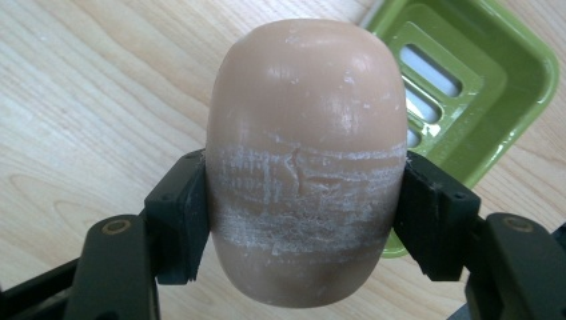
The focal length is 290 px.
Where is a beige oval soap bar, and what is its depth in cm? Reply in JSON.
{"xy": [307, 146], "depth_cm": 7.0}
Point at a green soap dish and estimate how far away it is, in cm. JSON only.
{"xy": [478, 64], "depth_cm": 15.4}
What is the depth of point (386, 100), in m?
0.072
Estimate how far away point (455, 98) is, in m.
0.163
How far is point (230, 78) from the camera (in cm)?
7.4
